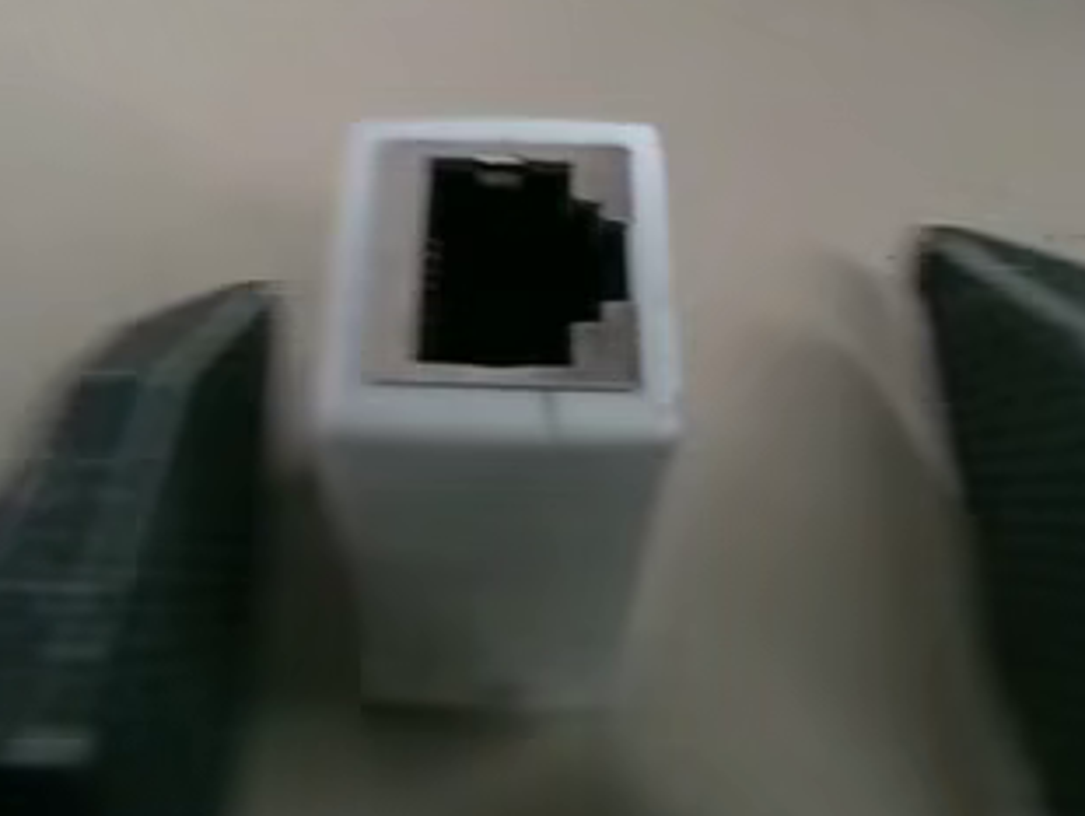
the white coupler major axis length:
38 millimeters
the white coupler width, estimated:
18 millimeters
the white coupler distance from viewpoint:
73 millimeters
